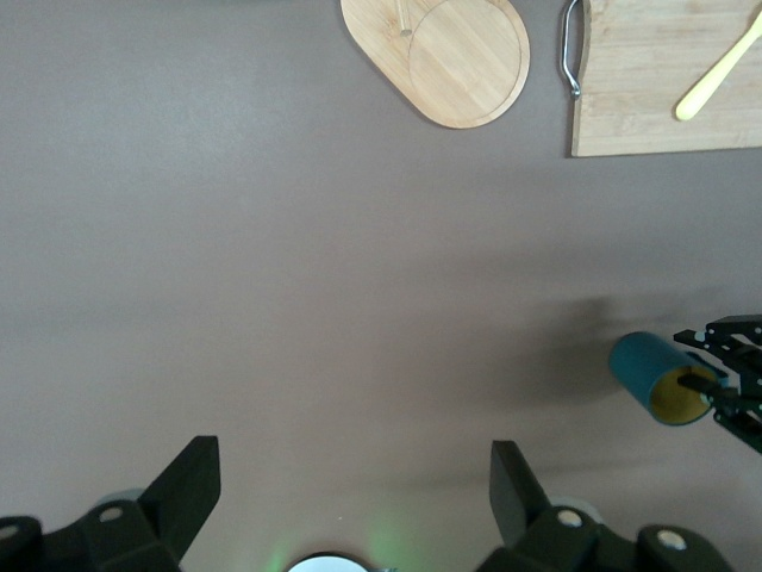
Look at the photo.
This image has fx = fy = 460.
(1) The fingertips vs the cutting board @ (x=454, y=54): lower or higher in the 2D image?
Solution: lower
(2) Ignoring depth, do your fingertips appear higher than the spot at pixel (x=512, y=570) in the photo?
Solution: yes
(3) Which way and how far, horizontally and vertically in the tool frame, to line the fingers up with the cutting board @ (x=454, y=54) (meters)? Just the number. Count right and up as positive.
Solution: (0.082, 0.280)
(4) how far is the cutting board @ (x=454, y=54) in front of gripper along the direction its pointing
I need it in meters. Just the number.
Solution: 0.340
